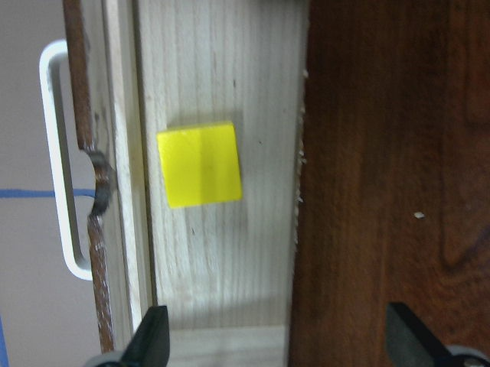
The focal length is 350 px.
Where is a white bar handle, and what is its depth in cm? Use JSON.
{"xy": [55, 53], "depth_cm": 22.0}
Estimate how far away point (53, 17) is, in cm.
35.4
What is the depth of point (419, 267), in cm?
21.8
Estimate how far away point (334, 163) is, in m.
0.20
